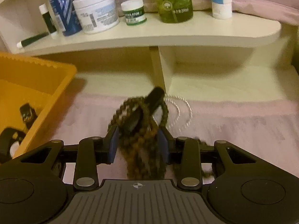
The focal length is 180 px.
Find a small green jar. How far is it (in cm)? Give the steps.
Location: (136, 12)
Opposite edges: (123, 14), (144, 10)
Size in pixels = √((144 - 123)² + (14 - 10)²) = 21 px
Physical size ≈ 2.9 cm
Distance = focal length × physical size / size in pixels = 180 × 2.9 / 21 = 24.9 cm
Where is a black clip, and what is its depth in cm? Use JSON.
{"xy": [155, 96], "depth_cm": 22.8}
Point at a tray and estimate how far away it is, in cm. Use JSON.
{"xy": [18, 66], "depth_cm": 30.4}
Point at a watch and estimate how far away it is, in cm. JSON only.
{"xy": [9, 142], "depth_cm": 18.8}
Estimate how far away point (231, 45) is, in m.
0.17
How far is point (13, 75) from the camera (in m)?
0.32
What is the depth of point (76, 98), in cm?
30.3
